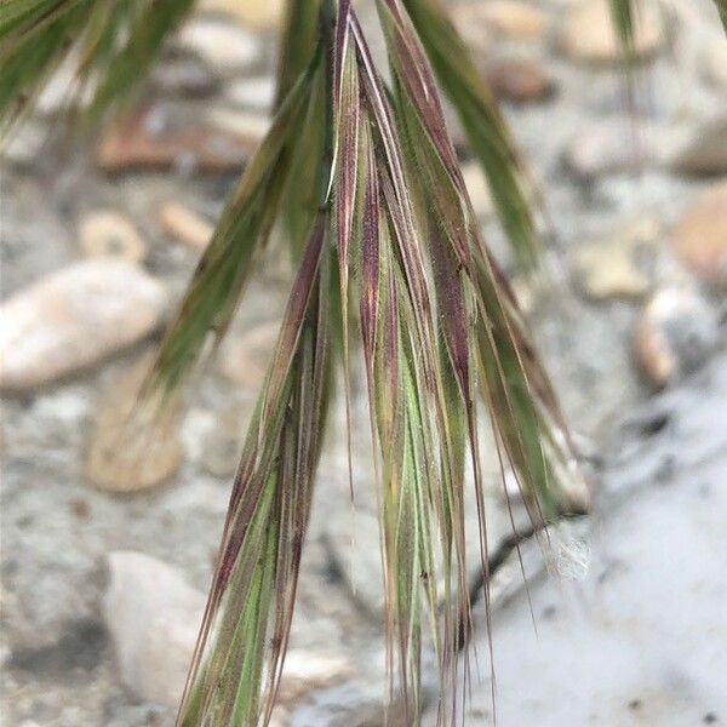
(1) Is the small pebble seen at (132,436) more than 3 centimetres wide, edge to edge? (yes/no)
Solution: no
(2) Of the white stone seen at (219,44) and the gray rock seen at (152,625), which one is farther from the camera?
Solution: the white stone
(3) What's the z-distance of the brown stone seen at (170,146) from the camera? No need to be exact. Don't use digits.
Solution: thirty-five centimetres
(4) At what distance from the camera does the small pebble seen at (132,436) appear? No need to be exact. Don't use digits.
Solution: thirty centimetres
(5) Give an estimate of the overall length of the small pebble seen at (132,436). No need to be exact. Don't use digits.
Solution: two centimetres
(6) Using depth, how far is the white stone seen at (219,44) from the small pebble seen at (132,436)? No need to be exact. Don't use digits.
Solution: eleven centimetres
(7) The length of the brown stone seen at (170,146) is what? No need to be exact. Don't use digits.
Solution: three centimetres
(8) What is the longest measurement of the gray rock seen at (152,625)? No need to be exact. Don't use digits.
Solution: two centimetres
